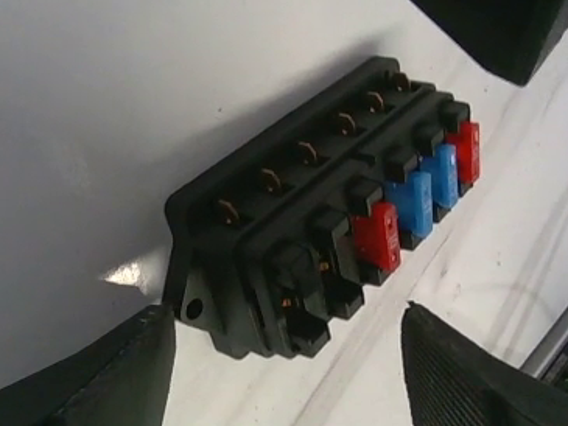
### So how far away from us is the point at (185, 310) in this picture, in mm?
154 millimeters

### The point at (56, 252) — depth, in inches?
5.0 inches

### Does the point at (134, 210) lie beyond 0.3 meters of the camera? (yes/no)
No

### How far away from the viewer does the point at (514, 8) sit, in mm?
112 millimeters

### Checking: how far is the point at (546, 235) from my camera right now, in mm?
385 millimeters

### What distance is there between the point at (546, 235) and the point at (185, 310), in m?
0.301 meters

